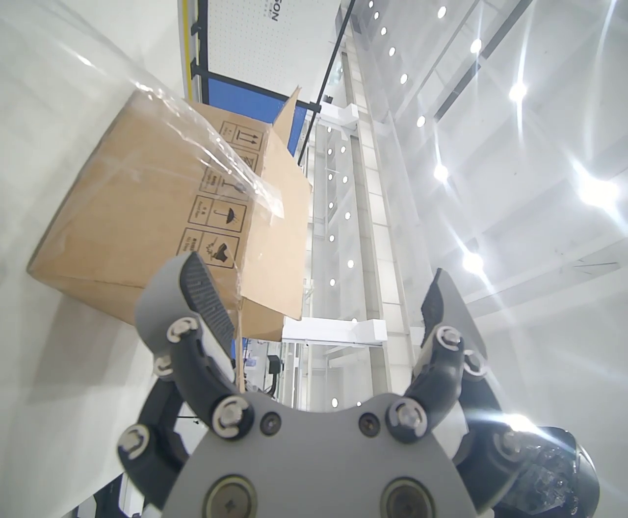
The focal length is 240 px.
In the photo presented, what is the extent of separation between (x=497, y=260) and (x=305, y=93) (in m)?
5.108

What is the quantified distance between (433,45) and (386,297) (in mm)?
8047

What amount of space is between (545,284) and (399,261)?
166.21 inches

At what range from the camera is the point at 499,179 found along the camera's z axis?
16.453 feet

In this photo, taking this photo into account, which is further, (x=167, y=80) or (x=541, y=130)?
(x=541, y=130)

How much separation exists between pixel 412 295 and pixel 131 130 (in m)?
7.789

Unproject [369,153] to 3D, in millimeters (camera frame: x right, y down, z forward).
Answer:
(1925, -4124, 9130)

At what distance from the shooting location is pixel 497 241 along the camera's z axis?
4979 millimetres

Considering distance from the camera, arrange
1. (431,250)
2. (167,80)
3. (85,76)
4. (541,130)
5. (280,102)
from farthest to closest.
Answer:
(431,250), (541,130), (280,102), (167,80), (85,76)

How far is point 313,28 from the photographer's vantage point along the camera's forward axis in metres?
1.682

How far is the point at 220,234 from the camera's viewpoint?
228 mm

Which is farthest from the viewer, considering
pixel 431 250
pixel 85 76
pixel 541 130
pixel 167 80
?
pixel 431 250

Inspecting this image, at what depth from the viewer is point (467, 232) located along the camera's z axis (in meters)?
5.699

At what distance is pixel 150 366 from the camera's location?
1.538 ft

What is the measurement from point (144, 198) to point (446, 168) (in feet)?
25.064

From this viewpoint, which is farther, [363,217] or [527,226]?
[363,217]

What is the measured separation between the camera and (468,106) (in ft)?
19.219

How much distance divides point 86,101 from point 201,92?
2.540 meters

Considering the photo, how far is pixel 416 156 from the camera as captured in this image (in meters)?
7.593

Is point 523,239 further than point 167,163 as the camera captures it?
Yes

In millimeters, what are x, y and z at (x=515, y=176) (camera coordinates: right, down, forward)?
(4073, -1728, 4692)

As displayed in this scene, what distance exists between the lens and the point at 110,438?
335mm

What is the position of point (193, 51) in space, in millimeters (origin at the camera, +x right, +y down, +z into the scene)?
(-1067, -1738, 1842)
